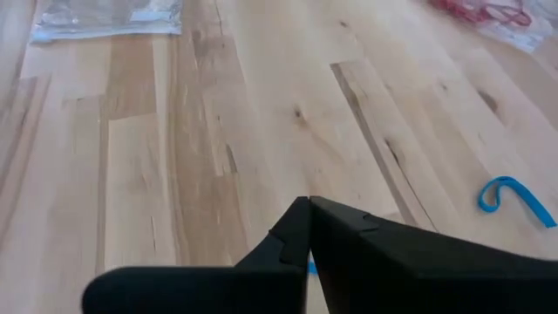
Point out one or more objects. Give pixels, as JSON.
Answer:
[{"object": "blue band", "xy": [525, 194]}]

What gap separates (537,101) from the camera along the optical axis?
0.275 meters

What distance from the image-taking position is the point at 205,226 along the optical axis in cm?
21.0

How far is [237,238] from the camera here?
0.206 m

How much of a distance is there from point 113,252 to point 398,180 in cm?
22.3

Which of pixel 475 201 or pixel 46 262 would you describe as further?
pixel 475 201

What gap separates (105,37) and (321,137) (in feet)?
0.865

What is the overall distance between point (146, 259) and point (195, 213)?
4.5cm

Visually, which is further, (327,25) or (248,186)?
(327,25)

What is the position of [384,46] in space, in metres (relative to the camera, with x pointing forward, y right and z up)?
(0.309, 0.113, 0.123)

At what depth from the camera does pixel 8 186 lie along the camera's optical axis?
22.3cm

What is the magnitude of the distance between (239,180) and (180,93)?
11.2 cm

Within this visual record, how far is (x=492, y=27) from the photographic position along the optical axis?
32.4 cm

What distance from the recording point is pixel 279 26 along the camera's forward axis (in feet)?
1.059

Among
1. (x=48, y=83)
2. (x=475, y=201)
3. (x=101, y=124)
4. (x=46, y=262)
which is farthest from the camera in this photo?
(x=48, y=83)

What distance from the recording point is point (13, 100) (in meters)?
0.266

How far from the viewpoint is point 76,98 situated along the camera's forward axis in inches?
10.57

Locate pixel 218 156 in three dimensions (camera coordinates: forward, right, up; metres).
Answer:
(0.240, -0.053, 0.002)
